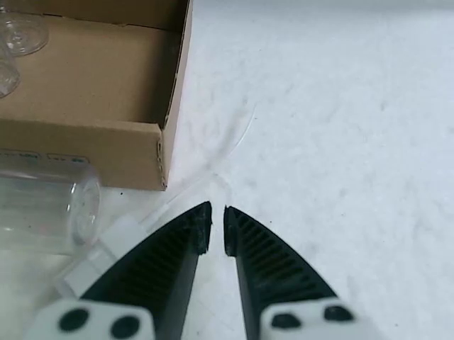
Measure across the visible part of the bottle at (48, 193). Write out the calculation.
True span: about 4.2 cm
Endpoints: (44, 252), (51, 159)
Apparent span = sqrt((51 - 44)^2 + (252 - 159)^2) = 93 px
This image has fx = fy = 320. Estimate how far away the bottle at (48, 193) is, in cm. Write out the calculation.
Depth = focal length * true span / apparent span = 320 * 4.2 / 93 = 14.5 cm
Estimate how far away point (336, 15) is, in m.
0.31
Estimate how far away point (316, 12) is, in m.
0.31
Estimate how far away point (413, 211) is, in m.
0.20
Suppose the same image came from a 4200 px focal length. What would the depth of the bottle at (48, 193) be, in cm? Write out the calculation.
Depth = focal length * true span / apparent span = 4200 * 4.2 / 93 = 189.7 cm
